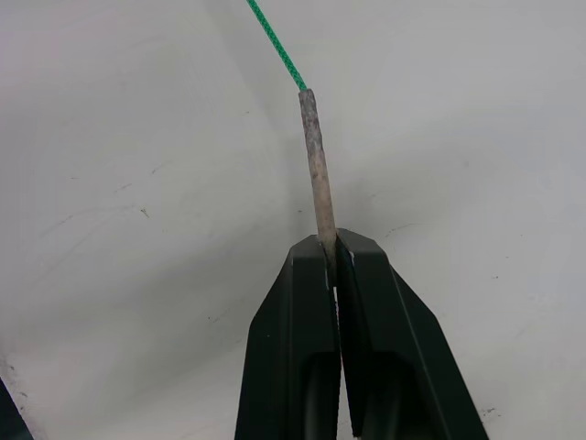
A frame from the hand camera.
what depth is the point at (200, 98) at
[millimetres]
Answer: 123mm
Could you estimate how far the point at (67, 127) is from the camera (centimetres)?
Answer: 11.3cm
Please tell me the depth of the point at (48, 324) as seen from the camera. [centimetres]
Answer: 10.1cm
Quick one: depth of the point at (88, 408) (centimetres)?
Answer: 9.9cm
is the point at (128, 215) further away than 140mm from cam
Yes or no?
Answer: no
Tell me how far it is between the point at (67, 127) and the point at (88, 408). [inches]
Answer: 3.3in
